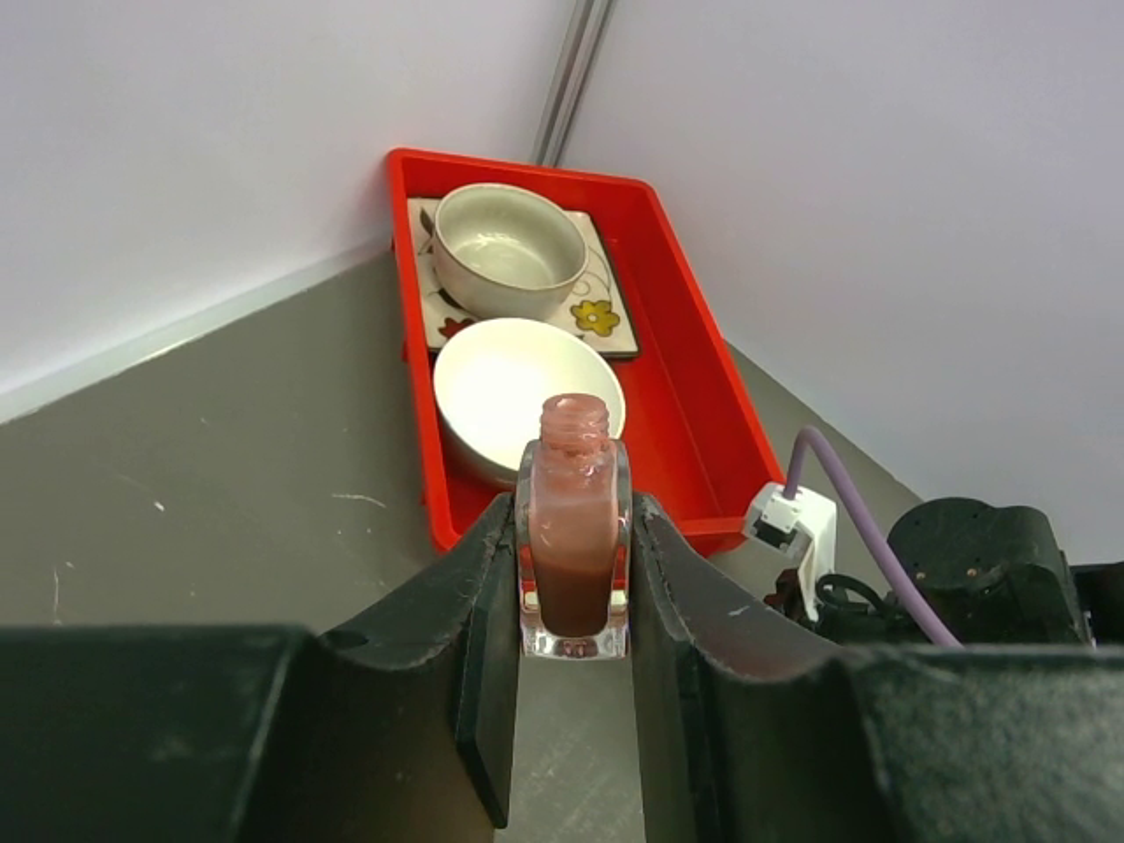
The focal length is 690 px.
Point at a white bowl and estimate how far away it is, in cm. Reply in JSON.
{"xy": [510, 250], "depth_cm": 69.2}
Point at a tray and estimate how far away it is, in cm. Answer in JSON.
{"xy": [699, 452], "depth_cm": 65.3}
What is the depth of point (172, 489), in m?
0.489
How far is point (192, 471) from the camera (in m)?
0.501
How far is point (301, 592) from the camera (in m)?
0.475
